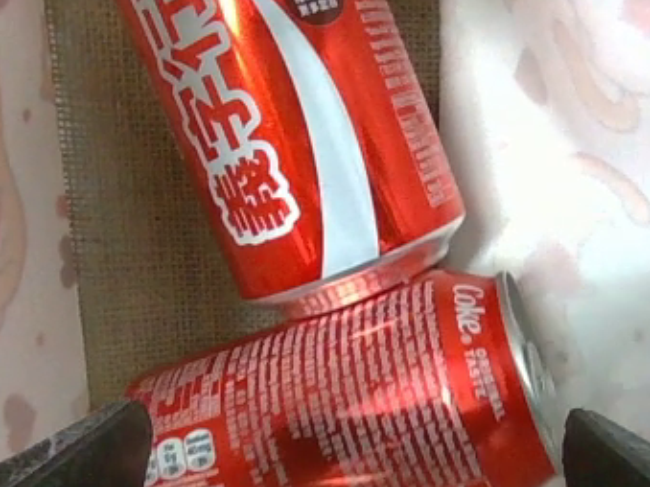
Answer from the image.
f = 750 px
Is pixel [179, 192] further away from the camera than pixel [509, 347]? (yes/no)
yes
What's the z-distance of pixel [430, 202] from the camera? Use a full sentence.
Pixel [430, 202] has a depth from the camera of 186 millimetres.
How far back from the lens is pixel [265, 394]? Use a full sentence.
From the viewpoint of this photo, pixel [265, 394] is 181 millimetres away.
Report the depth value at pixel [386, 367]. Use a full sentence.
The range from the camera to pixel [386, 367] is 171 millimetres.
